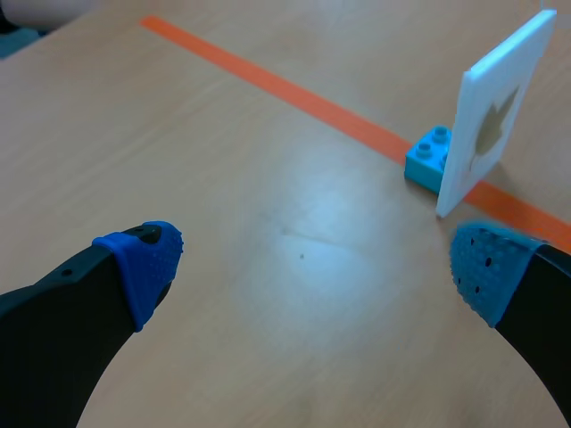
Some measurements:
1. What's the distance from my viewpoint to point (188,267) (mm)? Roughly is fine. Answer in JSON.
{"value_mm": 215}
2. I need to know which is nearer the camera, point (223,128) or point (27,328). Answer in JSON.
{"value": "point (27,328)"}
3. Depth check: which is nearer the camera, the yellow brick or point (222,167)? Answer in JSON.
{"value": null}
